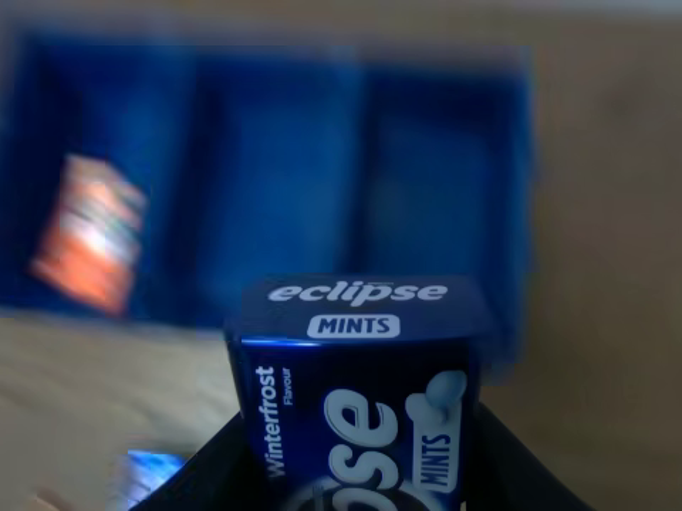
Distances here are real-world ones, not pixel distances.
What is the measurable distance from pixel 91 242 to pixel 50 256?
2.9 cm

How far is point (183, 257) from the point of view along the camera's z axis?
0.939 ft

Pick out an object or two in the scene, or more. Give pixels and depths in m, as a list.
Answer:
- dark blue mint box (365, 382): 0.060 m

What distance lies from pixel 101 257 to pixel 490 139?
255mm

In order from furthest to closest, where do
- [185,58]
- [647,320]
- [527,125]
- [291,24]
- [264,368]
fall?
[291,24] → [647,320] → [185,58] → [527,125] → [264,368]

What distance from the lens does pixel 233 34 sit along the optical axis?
1.197 ft

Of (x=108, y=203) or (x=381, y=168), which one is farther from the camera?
(x=381, y=168)

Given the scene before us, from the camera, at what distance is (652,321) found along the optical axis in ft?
0.95

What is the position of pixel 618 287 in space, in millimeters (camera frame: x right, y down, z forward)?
(186, 21, 297)

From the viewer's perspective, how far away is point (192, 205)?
28.6 centimetres

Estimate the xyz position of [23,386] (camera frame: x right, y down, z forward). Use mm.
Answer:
(-205, 85, 315)

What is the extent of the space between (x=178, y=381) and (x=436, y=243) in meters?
0.19

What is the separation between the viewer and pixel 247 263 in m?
0.32

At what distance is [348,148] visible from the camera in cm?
25.2

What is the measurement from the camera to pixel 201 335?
313 mm

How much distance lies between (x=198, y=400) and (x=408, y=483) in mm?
267

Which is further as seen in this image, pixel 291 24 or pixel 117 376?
pixel 291 24

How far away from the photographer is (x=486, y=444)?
64 mm
